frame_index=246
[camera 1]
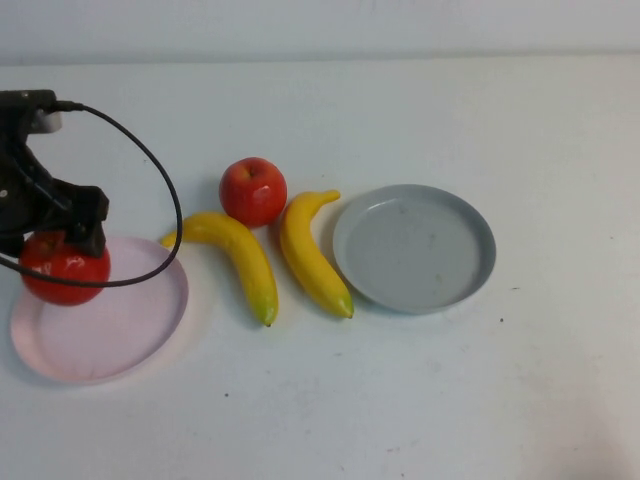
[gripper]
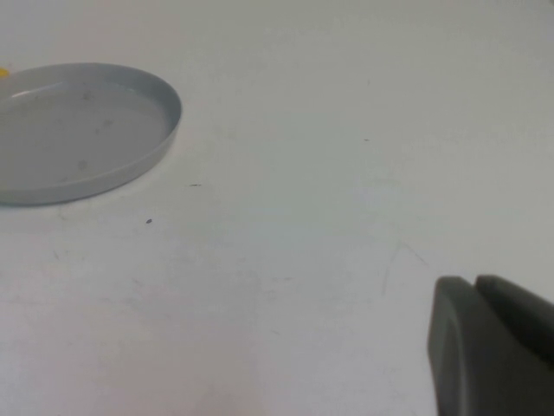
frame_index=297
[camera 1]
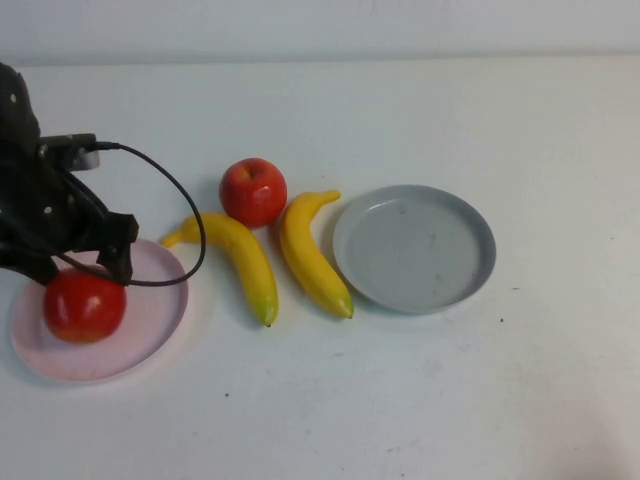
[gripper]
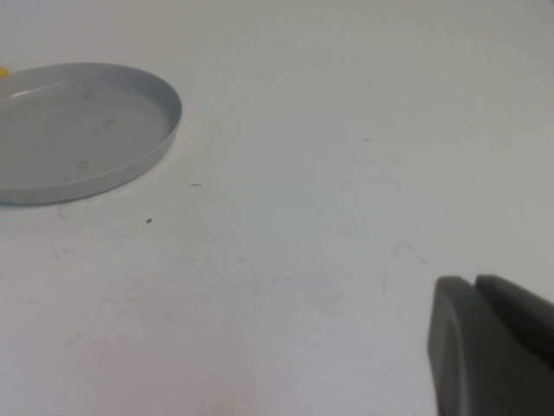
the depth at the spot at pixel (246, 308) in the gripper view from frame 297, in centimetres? 30.2
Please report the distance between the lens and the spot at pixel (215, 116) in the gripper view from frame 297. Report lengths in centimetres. 45.8
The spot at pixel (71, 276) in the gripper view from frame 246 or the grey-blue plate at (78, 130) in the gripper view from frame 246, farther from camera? grey-blue plate at (78, 130) in the gripper view from frame 246
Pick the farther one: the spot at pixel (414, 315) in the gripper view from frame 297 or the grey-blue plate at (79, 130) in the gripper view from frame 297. grey-blue plate at (79, 130) in the gripper view from frame 297
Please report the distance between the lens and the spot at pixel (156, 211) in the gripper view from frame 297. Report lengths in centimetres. 36.0
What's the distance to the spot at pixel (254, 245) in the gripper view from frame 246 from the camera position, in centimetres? 34.2
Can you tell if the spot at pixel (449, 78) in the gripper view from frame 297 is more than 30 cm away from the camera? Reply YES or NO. YES
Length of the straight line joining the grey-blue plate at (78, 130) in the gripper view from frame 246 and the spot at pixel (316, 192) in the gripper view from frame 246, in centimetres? 20.2
